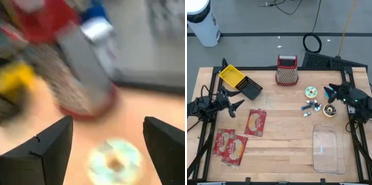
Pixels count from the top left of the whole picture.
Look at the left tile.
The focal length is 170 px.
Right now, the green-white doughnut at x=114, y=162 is 15 cm from the gripper tips.
